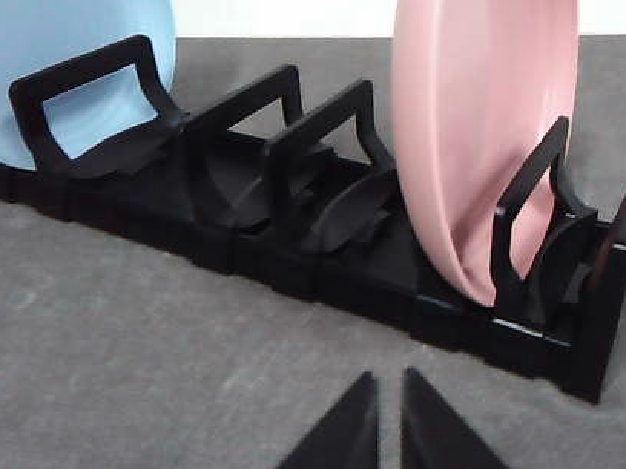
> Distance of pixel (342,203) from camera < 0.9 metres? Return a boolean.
true
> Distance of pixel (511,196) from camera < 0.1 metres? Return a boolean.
false
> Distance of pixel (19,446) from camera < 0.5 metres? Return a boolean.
true
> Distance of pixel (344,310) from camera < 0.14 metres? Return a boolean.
false
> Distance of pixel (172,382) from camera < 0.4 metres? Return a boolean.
true
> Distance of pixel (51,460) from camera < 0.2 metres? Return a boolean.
false
